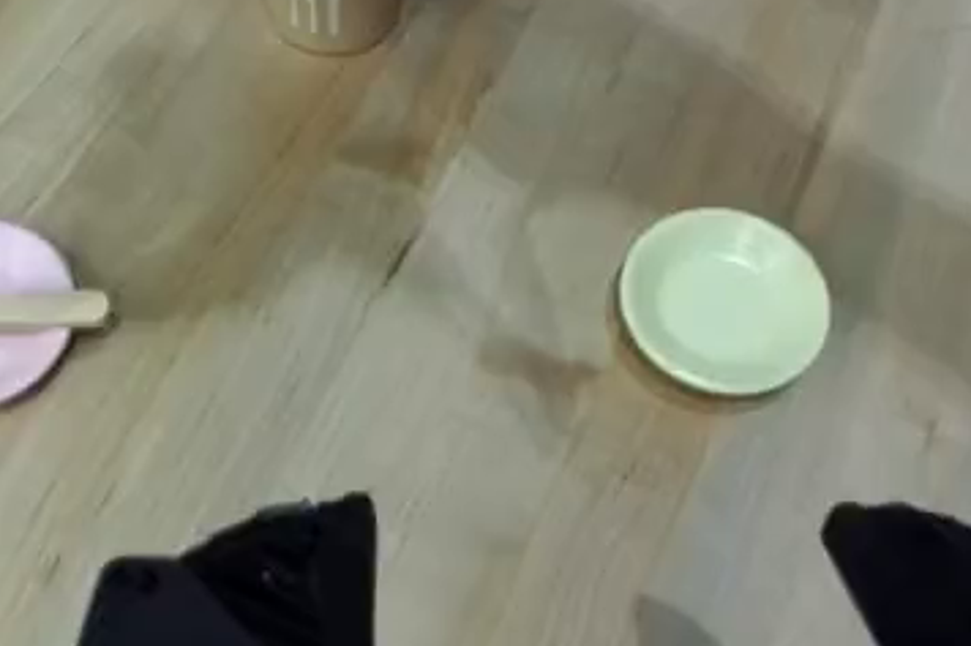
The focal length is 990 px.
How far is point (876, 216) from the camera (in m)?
0.405
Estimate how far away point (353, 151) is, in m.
0.410
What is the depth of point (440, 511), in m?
0.357
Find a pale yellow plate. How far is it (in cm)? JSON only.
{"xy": [724, 295], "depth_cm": 38.5}
